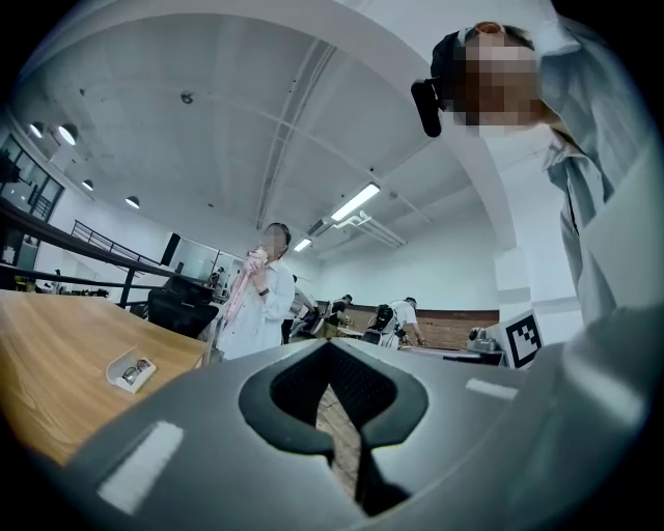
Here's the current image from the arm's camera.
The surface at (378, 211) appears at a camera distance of 3.32m.
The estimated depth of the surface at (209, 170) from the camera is 3.13m.
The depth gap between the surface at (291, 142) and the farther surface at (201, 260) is 2.59m.
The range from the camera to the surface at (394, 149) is 1.98m.
